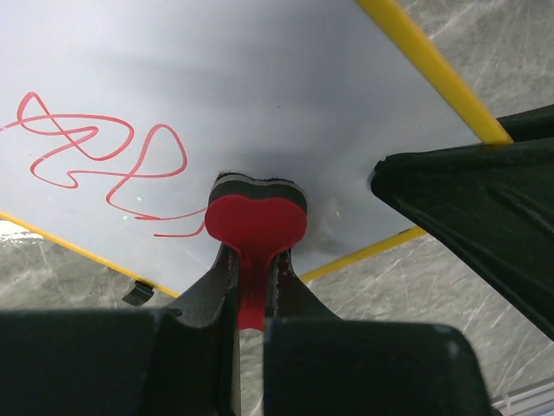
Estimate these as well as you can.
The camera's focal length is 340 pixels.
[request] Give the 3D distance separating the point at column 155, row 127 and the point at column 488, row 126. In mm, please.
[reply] approx. 106mm
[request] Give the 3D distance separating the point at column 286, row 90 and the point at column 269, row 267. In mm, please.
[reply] approx. 61mm
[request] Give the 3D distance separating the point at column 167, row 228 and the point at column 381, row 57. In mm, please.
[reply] approx. 121mm
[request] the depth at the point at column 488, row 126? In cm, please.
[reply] approx. 9.8cm
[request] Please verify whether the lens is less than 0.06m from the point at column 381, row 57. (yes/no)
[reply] no
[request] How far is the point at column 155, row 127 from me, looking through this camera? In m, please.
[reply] approx. 0.119m
